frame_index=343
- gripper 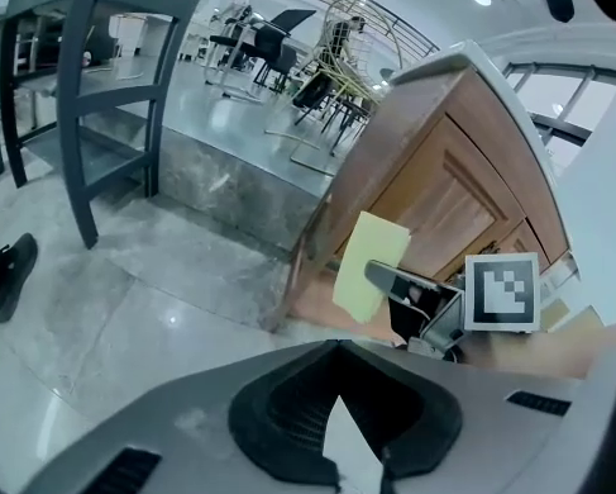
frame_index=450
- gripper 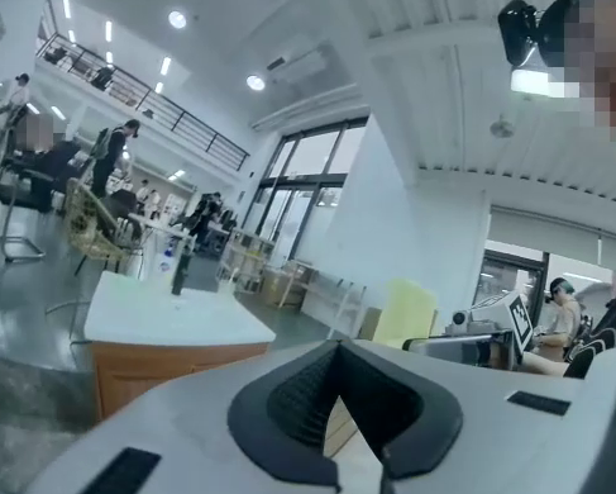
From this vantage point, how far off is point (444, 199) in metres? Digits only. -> 2.174
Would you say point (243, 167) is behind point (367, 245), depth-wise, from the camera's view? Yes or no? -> Yes
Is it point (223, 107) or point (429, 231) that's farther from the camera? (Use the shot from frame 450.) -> point (223, 107)
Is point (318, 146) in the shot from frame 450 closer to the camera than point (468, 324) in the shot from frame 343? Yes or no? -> No
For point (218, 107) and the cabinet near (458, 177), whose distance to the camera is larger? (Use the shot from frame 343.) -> point (218, 107)
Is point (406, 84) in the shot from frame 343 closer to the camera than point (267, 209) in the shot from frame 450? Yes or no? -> Yes
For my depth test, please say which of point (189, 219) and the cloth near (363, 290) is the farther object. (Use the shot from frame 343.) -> point (189, 219)
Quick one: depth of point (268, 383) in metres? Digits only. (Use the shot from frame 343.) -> 0.064
